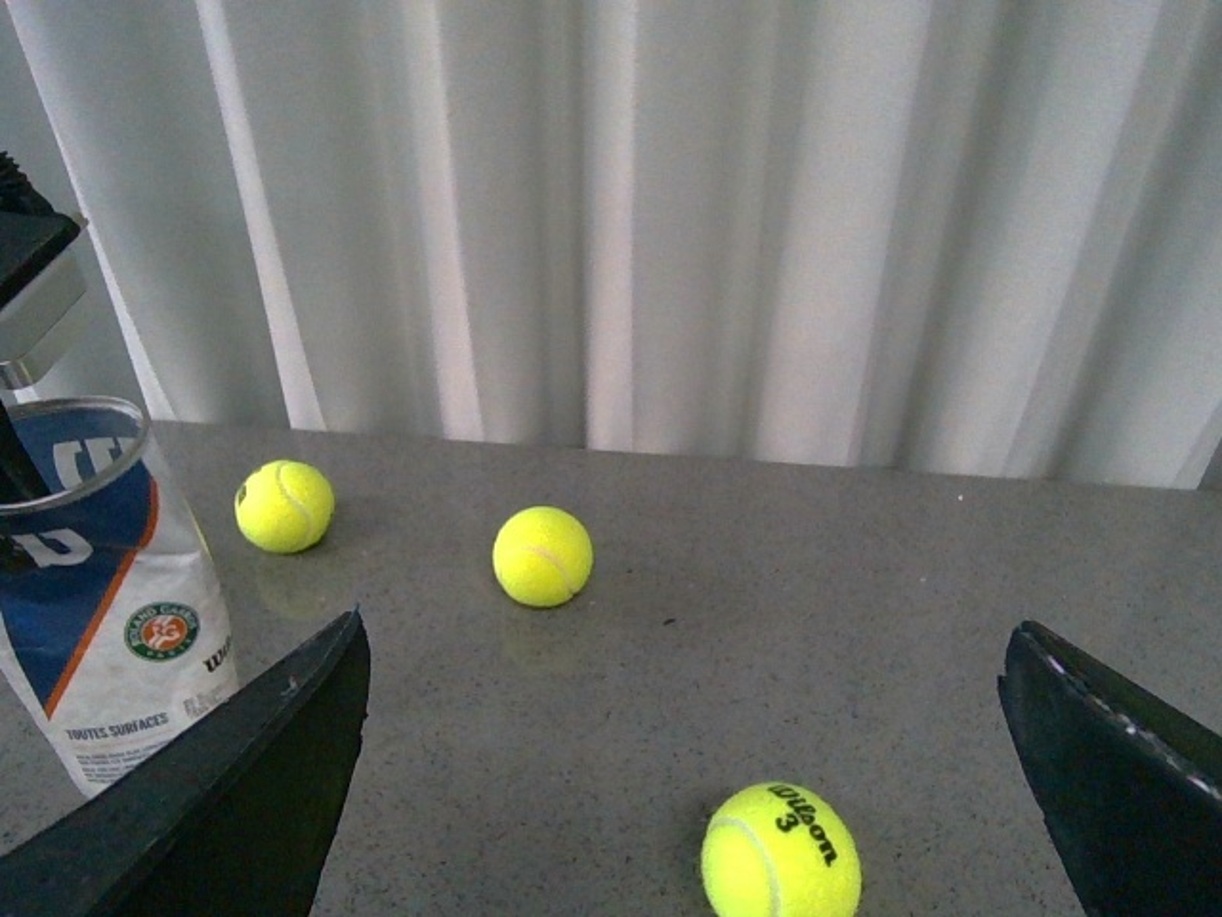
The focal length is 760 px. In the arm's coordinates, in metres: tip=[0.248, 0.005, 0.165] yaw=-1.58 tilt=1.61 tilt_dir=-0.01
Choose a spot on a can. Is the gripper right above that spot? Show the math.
Can: pixel (117, 644)
Where the gripper would land: below the picture
Gap right in the picture: about -0.201 m
Gap up in the picture: about 0.143 m
Picture right, in the arm's axes = (cos(yaw), sin(yaw)) = (cos(-1.58), sin(-1.58)) = (-0.009, -1.000)
Picture up, in the arm's axes = (-sin(yaw), cos(yaw)) = (1.000, -0.009)
Move = gap right * picture right + gap up * picture up = -0.201 * (-0.009, -1.000) + 0.143 * (1.000, -0.009) = (0.145, 0.200) m
Goal = tip + move = (0.248, 0.005) + (0.145, 0.200) = (0.393, 0.205) m
Distance to move = sqrt(0.145^2 + 0.200^2) = 0.247 m
Lined up (within 0.02 m)? 0.247 >= 0.02, so no
